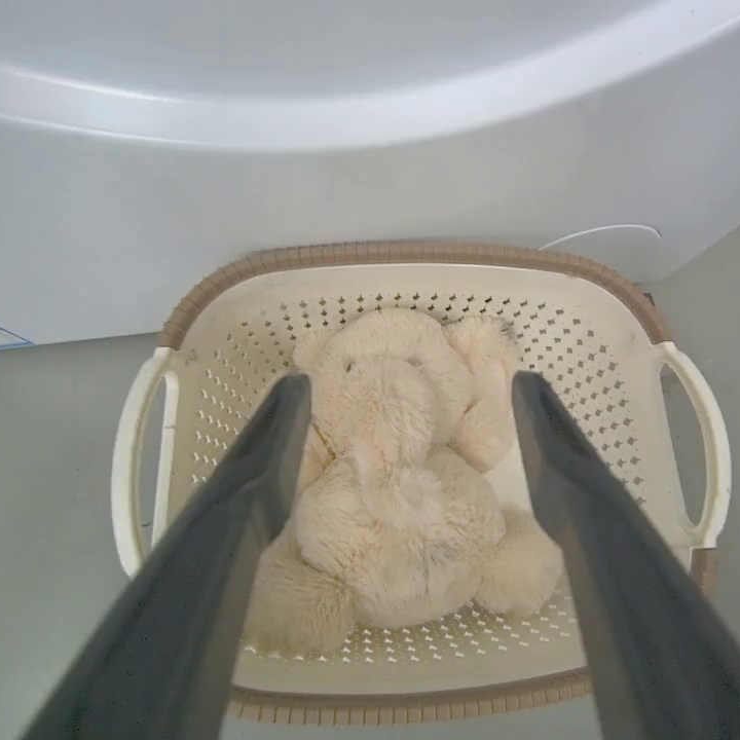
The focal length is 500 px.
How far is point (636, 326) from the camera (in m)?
0.31
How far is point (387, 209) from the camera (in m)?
0.27
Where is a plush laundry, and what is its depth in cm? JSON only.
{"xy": [392, 482], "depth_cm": 27.1}
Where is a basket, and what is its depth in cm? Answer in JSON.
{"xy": [411, 252], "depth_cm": 30.2}
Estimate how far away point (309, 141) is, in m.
0.22
